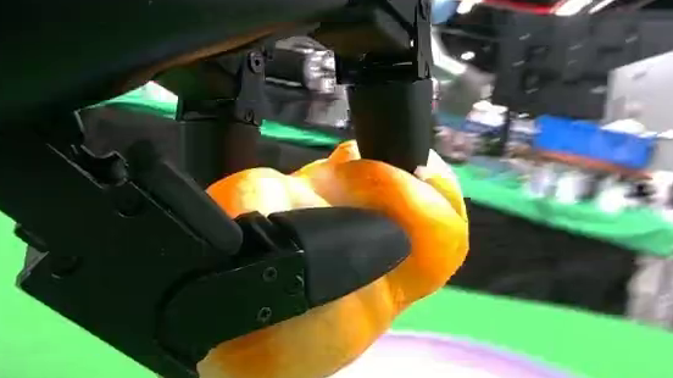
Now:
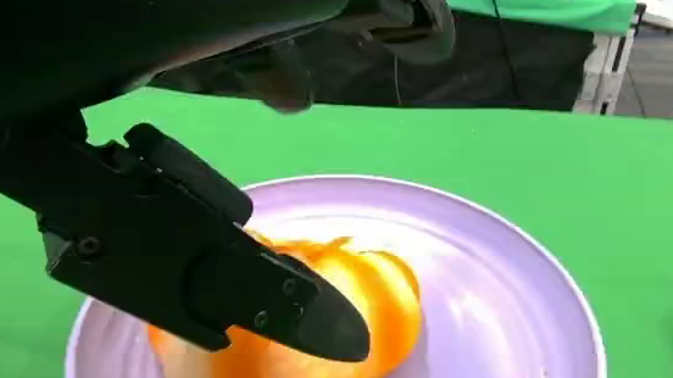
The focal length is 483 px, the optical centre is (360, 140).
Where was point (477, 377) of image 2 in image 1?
out of view
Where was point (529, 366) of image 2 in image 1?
out of view
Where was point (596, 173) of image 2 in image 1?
out of view
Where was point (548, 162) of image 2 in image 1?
[628, 368]
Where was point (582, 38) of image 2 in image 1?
[626, 256]
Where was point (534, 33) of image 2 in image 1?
[579, 245]
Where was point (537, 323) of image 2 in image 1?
out of view
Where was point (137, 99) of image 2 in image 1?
hidden
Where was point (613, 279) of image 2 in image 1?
out of view
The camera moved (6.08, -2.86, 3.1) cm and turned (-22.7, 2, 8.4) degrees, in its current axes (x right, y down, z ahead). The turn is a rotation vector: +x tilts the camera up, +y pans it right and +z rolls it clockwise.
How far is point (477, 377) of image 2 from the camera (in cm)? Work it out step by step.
Match in image 1: out of view, so can't triangulate
Estimated depth ≈ 18.6 cm
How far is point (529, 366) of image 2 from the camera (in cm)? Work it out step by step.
Match in image 1: out of view, so can't triangulate
Estimated depth ≈ 18.9 cm
